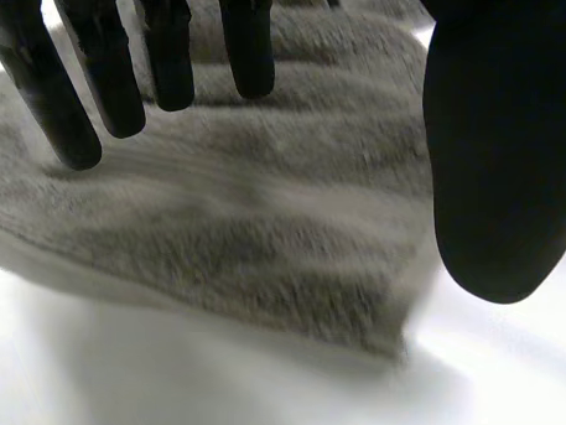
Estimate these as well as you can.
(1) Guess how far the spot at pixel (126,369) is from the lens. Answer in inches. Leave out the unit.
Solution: 7.4
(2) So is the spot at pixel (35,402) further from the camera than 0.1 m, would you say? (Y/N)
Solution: Y
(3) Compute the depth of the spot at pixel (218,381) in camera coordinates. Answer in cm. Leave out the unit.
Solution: 18.2
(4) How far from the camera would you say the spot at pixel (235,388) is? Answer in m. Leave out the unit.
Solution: 0.180
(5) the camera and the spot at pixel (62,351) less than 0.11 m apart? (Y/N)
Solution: N
